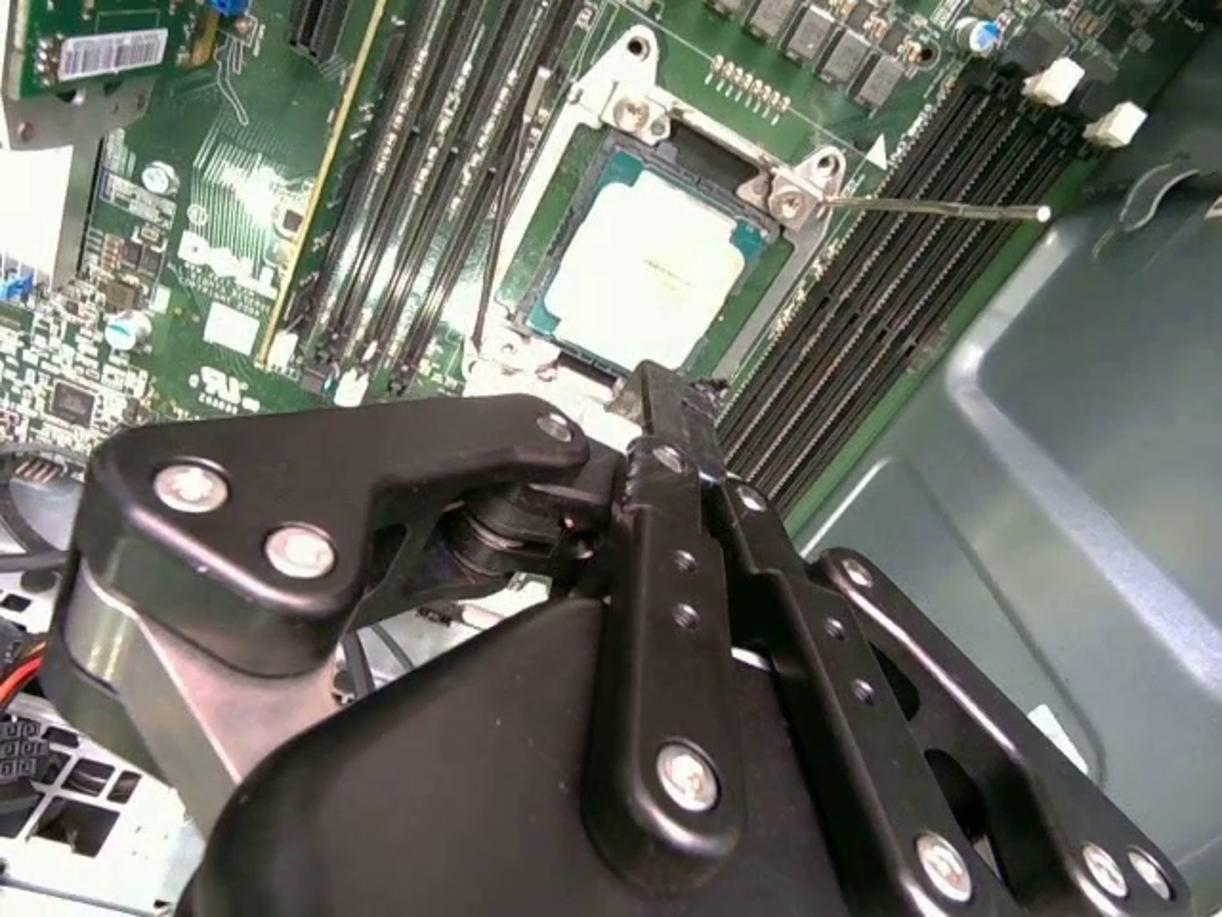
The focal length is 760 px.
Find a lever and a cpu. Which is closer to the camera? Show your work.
Lever: pixel (946, 209), depth: about 14.9 cm
Cpu: pixel (650, 268), depth: about 19.7 cm
Compare the depths: 14.9 < 19.7
Closer to the camera: lever
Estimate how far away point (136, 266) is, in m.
0.20
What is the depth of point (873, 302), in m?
0.21
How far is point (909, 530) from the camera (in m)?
0.21
